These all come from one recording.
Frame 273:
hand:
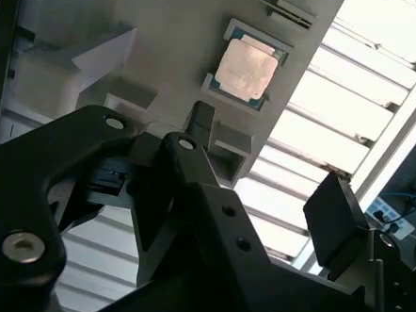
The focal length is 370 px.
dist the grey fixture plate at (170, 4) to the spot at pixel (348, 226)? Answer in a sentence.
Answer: The grey fixture plate at (170, 4) and the spot at pixel (348, 226) sit about 9.7in from each other.
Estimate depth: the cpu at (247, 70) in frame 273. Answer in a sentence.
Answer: Relative to the camera, the cpu at (247, 70) in frame 273 sits at a depth of 12.1in.
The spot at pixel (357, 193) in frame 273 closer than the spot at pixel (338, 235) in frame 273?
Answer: No
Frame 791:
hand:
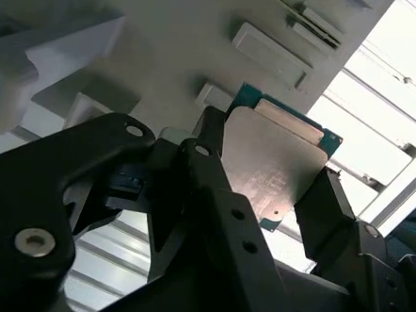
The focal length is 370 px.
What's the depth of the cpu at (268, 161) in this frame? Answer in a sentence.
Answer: Relative to the camera, the cpu at (268, 161) sits at a depth of 5.5in.
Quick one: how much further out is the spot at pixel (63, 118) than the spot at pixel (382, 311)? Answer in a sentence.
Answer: The spot at pixel (63, 118) is farther from the camera than the spot at pixel (382, 311) by 8.7in.
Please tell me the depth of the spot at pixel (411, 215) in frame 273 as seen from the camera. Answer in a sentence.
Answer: From the lens, the spot at pixel (411, 215) in frame 273 is about 50.3in away.
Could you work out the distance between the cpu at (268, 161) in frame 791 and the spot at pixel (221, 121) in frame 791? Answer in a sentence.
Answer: The distance from the cpu at (268, 161) in frame 791 to the spot at pixel (221, 121) in frame 791 is 0.9in.
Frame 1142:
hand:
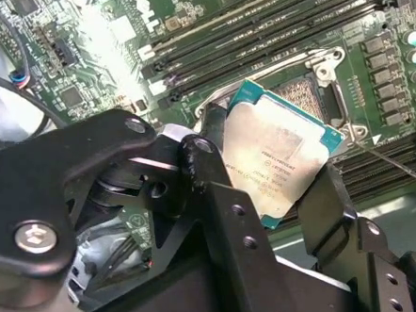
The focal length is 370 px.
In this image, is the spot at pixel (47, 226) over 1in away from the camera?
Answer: Yes
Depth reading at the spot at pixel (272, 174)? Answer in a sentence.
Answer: The depth of the spot at pixel (272, 174) is 5.7in.
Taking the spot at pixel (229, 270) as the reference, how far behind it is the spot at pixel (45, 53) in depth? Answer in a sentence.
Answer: Relative to the camera, the spot at pixel (45, 53) is deeper than the spot at pixel (229, 270) by 7.1in.
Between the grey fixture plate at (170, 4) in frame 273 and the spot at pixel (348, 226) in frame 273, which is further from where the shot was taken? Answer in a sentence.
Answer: Comparing the grey fixture plate at (170, 4) in frame 273 and the spot at pixel (348, 226) in frame 273, the more distant object is the grey fixture plate at (170, 4) in frame 273.
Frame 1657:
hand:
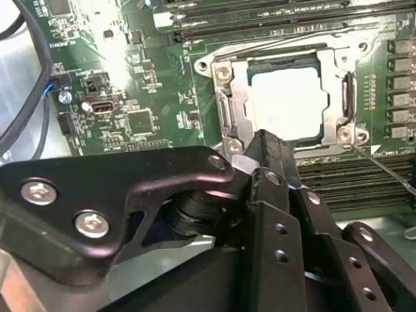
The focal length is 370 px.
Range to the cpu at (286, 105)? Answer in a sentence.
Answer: The cpu at (286, 105) sits 8.8in from the camera.
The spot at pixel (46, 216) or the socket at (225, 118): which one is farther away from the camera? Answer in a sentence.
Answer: Looking at the spot at pixel (46, 216) and the socket at (225, 118), the one further back is the socket at (225, 118).
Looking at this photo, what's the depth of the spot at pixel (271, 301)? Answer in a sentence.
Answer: The z-distance from the camera to the spot at pixel (271, 301) is 2.6in.
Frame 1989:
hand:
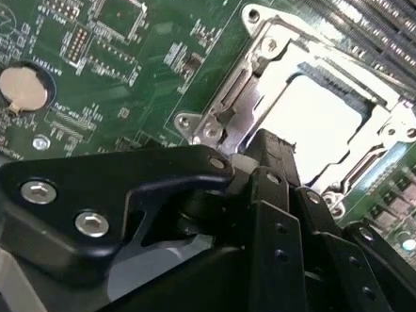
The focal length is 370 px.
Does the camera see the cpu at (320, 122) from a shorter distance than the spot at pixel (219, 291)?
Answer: No
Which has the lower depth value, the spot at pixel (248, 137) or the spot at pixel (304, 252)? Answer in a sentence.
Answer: Of the spot at pixel (248, 137) and the spot at pixel (304, 252), the camera is closer to the spot at pixel (304, 252).
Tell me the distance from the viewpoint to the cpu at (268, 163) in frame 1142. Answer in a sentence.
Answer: The cpu at (268, 163) in frame 1142 lies at roughly 5.7in from the camera.
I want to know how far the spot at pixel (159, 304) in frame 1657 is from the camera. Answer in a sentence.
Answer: From where the picture was taken, the spot at pixel (159, 304) in frame 1657 is about 2.6in away.
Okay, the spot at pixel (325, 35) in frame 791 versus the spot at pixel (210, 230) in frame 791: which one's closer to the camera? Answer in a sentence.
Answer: Checking the spot at pixel (325, 35) in frame 791 against the spot at pixel (210, 230) in frame 791, the one with less depth is the spot at pixel (210, 230) in frame 791.
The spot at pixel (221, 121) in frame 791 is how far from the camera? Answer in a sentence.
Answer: From the lens, the spot at pixel (221, 121) in frame 791 is about 5.3in away.
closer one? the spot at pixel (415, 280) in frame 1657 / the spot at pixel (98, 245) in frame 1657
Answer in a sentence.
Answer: In the comparison between the spot at pixel (415, 280) in frame 1657 and the spot at pixel (98, 245) in frame 1657, the closer to the camera is the spot at pixel (98, 245) in frame 1657.
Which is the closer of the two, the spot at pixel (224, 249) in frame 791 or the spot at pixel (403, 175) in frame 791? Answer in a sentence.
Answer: Of the spot at pixel (224, 249) in frame 791 and the spot at pixel (403, 175) in frame 791, the camera is closer to the spot at pixel (224, 249) in frame 791.
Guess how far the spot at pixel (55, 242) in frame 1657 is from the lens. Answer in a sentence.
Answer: From the lens, the spot at pixel (55, 242) in frame 1657 is about 2.6in away.
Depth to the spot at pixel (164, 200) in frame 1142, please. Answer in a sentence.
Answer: From the lens, the spot at pixel (164, 200) in frame 1142 is about 4.3in away.
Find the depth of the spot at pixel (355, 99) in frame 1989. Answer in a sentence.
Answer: Along the camera's viewing axis, the spot at pixel (355, 99) in frame 1989 is 6.5in out.
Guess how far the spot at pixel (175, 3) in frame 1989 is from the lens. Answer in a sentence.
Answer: The spot at pixel (175, 3) in frame 1989 lies at roughly 6.2in from the camera.
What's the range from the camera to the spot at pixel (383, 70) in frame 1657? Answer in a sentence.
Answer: The estimated depth of the spot at pixel (383, 70) in frame 1657 from the camera is 8.6in.
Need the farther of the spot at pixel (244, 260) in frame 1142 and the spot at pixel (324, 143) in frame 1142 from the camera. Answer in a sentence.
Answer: Out of the spot at pixel (244, 260) in frame 1142 and the spot at pixel (324, 143) in frame 1142, the one further from the camera is the spot at pixel (324, 143) in frame 1142.
